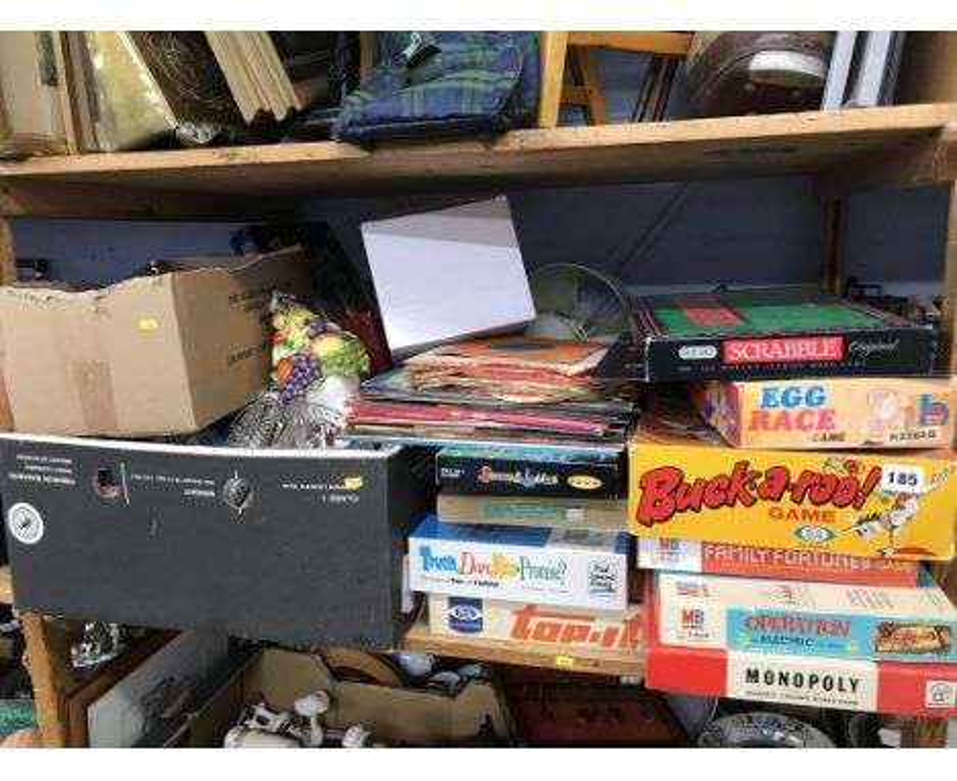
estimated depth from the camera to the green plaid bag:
1.35 m
